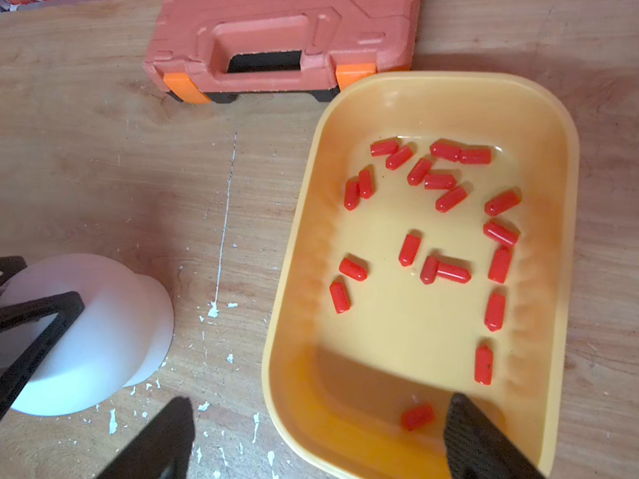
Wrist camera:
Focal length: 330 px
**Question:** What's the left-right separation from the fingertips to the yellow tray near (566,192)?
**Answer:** 14.2 centimeters to the right

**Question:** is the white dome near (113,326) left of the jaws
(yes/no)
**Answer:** yes

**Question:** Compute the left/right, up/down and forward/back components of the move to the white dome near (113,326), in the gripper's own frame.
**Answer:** 15.9 centimeters to the left, 8.9 centimeters down and 12.9 centimeters forward

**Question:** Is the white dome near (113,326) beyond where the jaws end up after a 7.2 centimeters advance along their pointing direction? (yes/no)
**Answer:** yes

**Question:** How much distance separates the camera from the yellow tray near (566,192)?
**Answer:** 19.1 centimeters

